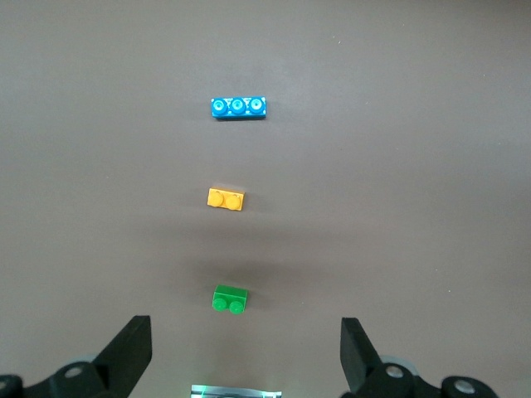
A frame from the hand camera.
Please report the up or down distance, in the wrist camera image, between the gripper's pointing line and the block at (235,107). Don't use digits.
up one hundred ninety millimetres

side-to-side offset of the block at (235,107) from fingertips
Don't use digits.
left forty-six millimetres

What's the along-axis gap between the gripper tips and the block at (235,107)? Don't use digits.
four hundred two millimetres

